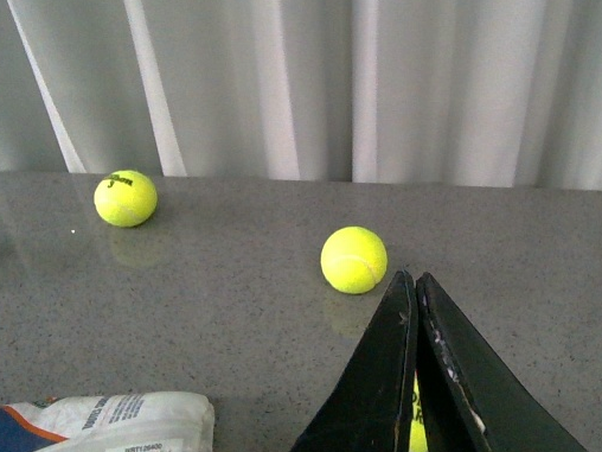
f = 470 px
**Question:** Can you estimate how wide the ball at <354, 256> actually is?
**Answer:** 2.6 in.

**Question:** What depth would a depth sensor at the camera report for the ball at <354, 256>?
**Answer:** 18.3 in.

